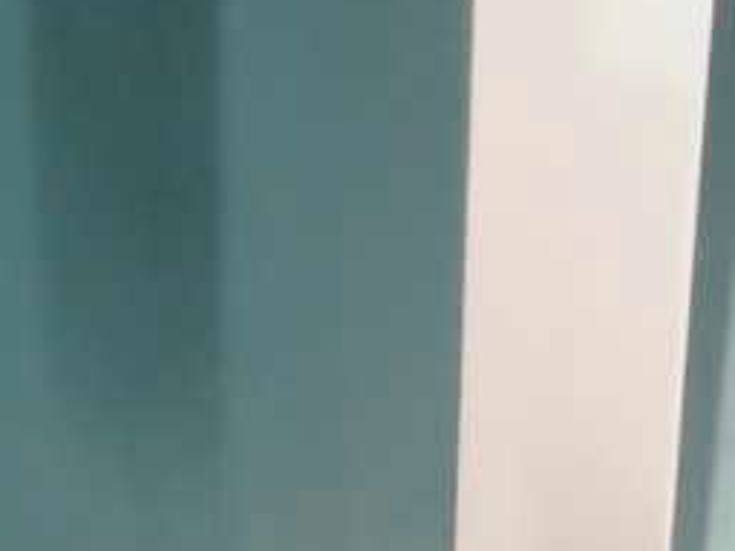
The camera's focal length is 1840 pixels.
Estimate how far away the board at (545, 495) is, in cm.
12.6
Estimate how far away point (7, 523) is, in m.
0.342
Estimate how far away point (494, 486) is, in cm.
12.2
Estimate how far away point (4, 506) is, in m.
0.342
